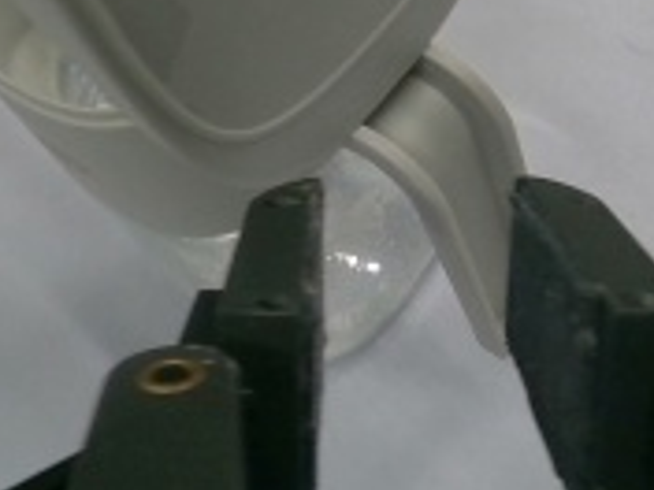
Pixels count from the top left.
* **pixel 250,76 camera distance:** 10 cm
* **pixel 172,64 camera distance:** 9 cm
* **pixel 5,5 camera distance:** 16 cm
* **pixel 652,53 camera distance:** 23 cm
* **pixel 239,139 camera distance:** 11 cm
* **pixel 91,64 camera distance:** 9 cm
